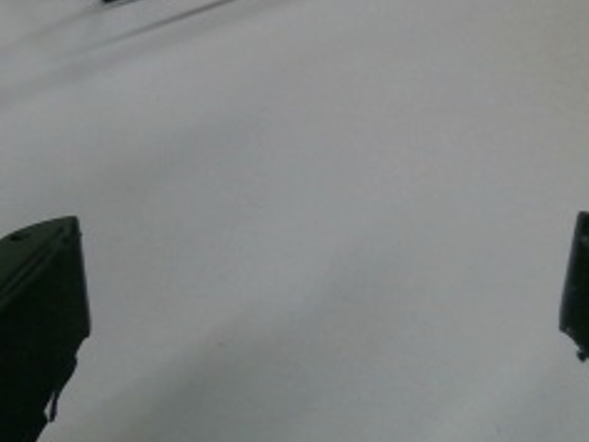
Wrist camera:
(1) What's the camera's distance to the surface at (478, 249), in centimeters? Tell me briefly.
Solution: About 17.0 cm from the camera.
(2) Find the depth of the surface at (383, 306). Use centimeters. Tell me briefly.
Solution: It's about 15.4 cm away.
(3) Need to know the nearer one: the surface at (336, 26) or the surface at (172, 85). Tell me briefly.
Solution: Should be the surface at (172, 85).
(4) Tell me how far into the scene the surface at (329, 311) sits, measured from the camera. Use centimeters. Tell me briefly.
Solution: The surface at (329, 311) sits about 15.1 cm away.
(5) Compute the norm of the vector from the surface at (147, 167) to the surface at (478, 249). Use centimeters. Tell me briefly.
Solution: 10.7 cm or so.
(6) Report the depth value at the surface at (202, 162). Use centimeters. Tell me briefly.
Solution: Roughly 17.6 cm from the viewpoint.
